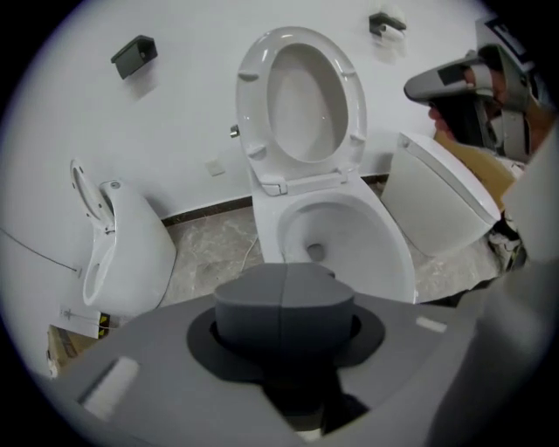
1. Distance of point x=397, y=170 relative to point x=240, y=122? Give it in mm.
roughly 888 millimetres
2. Is point x=203, y=268 in front of point x=269, y=221, as seen from the camera? Reply YES or NO.
NO
3. Please identify which of point x=232, y=191 and point x=194, y=281 is nearest the camera.
point x=194, y=281
